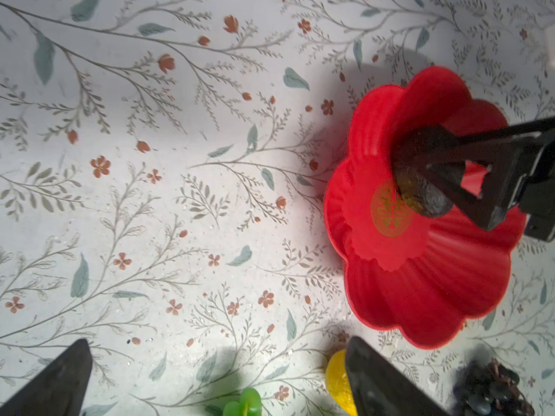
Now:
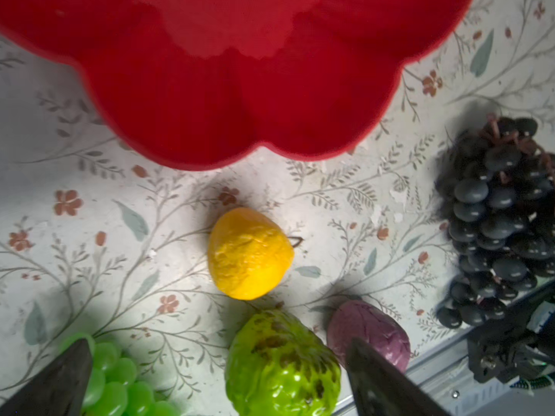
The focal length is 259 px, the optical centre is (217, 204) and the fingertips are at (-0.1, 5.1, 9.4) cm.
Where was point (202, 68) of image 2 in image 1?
[360, 264]
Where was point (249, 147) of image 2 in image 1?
[391, 325]
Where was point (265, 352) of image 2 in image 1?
out of view
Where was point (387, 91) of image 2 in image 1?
[455, 327]
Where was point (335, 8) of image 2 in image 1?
[428, 266]
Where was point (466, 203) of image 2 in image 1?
[475, 412]
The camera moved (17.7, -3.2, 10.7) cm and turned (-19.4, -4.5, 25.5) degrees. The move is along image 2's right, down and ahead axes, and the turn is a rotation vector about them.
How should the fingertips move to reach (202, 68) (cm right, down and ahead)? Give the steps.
Match in image 1: (360, 264)
Lens distortion: small
With the camera's turn undone = (360, 264) rotated by (19.4, 4.5, -25.5) degrees = (384, 102)
Disparity in x = 384 - 202 = 182 px
Pixels from centre = 384 - 217 = 167 px
Depth = (focal length * move right - pixels from centre * move ahead) / disparity = (259 * 17.7 - 167 * 10.7) / 182 = (4584.3 - 1786.9) / 182 = 2797.4 / 182 = 15.4 cm
Right of the camera: about -0.8 cm
Down from the camera: about -7.5 cm
Offset = (right, down, depth) - fingertips = (-0.8, -7.5, 15.4) - (-0.1, 5.1, 9.4) = (-0.7, -12.6, 6.0) cm
Would closing now pinch that exact spot? no
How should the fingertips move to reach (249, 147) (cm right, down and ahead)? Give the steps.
Match in image 1: (391, 325)
Lens distortion: small
With the camera's turn undone = (391, 325) rotated by (19.4, 4.5, -25.5) degrees = (430, 147)
Disparity in x = 430 - 249 = 181 px
Pixels from centre = 430 - 217 = 213 px
Depth = (focal length * move right - pixels from centre * move ahead) / disparity = (259 * 17.7 - 213 * 10.7) / 181 = (4584.3 - 2279.1) / 181 = 2305.2 / 181 = 12.7 cm
Right of the camera: about 1.6 cm
Down from the camera: about -2.6 cm
Offset = (right, down, depth) - fingertips = (1.6, -2.6, 12.7) - (-0.1, 5.1, 9.4) = (1.7, -7.7, 3.3) cm
Would closing now pinch that exact spot? no
